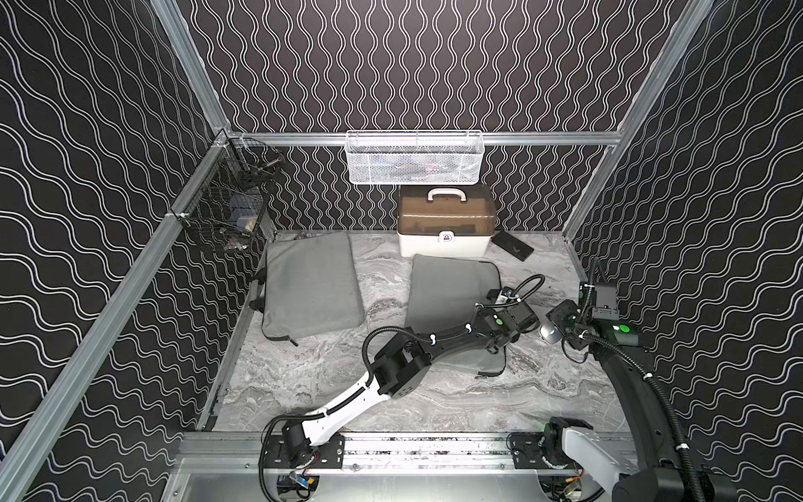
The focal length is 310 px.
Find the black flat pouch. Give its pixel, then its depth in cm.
(514, 247), 115.5 cm
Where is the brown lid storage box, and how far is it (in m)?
(445, 221), 1.129 m
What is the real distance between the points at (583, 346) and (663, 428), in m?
0.294
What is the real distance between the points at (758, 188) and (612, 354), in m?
0.434
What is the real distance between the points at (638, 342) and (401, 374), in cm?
42.0
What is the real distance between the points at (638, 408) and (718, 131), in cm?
62.4
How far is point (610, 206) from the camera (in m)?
1.022
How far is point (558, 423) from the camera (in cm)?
67.6
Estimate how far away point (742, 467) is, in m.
0.606
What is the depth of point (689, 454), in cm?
40.2
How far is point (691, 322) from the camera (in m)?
0.717
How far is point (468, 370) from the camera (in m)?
0.865
